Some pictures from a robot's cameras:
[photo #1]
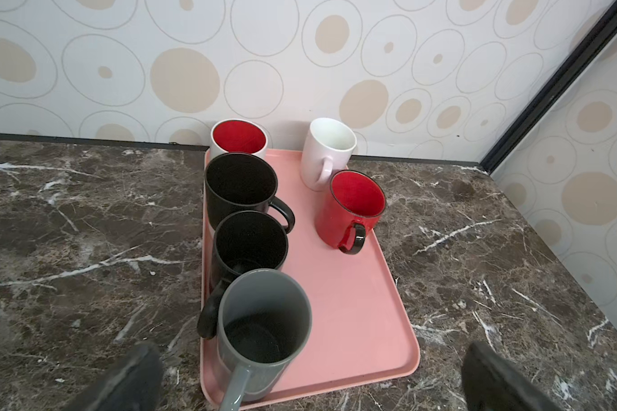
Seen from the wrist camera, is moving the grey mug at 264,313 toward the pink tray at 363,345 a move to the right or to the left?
right
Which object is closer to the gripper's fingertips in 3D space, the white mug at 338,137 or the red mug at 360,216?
the red mug
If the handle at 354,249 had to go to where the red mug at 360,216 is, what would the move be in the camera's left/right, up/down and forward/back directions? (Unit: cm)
0.7 cm to the right, 4.3 cm up and 0.4 cm back
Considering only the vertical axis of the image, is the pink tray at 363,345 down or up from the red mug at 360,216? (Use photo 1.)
down
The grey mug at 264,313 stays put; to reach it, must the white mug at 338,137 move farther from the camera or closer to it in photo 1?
closer
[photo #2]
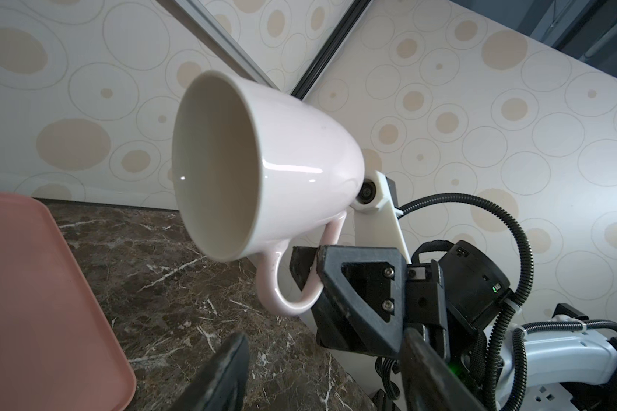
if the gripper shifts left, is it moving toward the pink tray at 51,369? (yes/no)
yes
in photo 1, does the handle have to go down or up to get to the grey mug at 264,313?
down
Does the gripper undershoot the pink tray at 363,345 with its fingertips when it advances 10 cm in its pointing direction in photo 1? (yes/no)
yes
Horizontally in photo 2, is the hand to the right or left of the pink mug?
right
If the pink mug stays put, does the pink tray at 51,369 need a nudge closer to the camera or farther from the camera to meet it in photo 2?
closer
